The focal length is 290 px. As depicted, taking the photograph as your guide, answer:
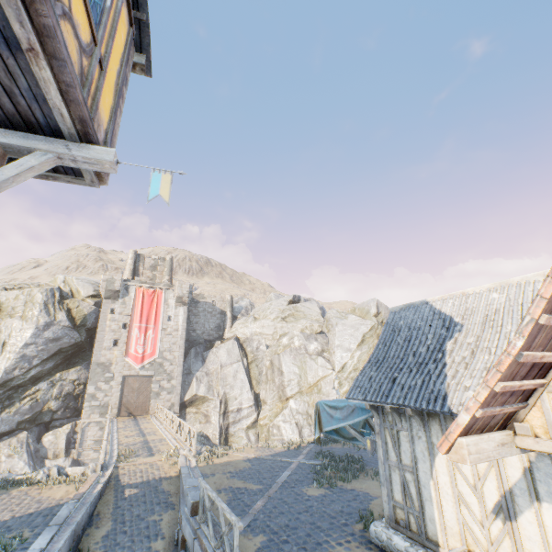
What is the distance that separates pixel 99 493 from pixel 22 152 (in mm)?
12810

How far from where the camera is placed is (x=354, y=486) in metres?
11.6

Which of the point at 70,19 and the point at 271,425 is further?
the point at 271,425

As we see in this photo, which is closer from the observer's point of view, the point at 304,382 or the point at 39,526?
the point at 39,526

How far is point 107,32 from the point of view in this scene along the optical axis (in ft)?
12.7

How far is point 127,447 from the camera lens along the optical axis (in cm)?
1719

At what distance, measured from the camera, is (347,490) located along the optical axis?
11.1 metres

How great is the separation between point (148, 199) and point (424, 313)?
893 centimetres

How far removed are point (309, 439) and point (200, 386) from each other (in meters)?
18.5

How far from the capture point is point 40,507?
975cm

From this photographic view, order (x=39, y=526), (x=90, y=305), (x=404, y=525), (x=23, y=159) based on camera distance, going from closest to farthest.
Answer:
(x=23, y=159), (x=404, y=525), (x=39, y=526), (x=90, y=305)

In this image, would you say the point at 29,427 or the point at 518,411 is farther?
the point at 29,427

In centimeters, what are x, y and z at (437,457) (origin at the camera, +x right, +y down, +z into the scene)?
(373, 420, 691)

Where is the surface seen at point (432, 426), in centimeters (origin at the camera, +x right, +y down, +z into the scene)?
(372, 359, 712)

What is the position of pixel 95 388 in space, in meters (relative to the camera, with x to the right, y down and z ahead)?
(-17.99, 11.15, 29.05)

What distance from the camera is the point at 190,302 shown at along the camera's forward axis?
38859 millimetres

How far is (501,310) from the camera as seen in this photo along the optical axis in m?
7.44

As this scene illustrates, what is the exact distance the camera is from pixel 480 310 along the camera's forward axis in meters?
7.92

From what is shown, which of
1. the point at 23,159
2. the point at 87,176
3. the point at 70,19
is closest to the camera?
the point at 70,19

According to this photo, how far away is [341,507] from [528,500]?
6122 millimetres

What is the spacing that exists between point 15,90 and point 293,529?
36.2 ft

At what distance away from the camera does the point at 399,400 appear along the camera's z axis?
7.53 metres

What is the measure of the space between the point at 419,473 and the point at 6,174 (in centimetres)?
968
